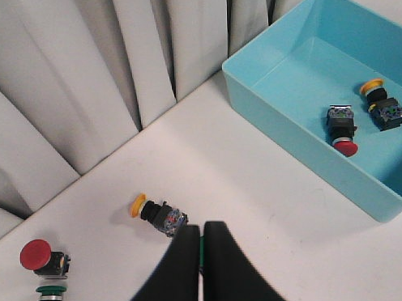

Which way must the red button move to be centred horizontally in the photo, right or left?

Right

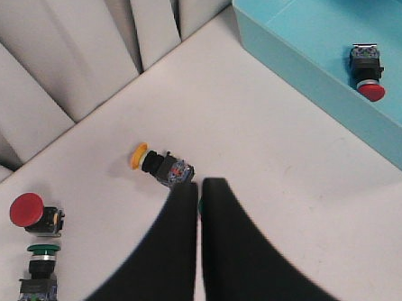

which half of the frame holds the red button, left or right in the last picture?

Left

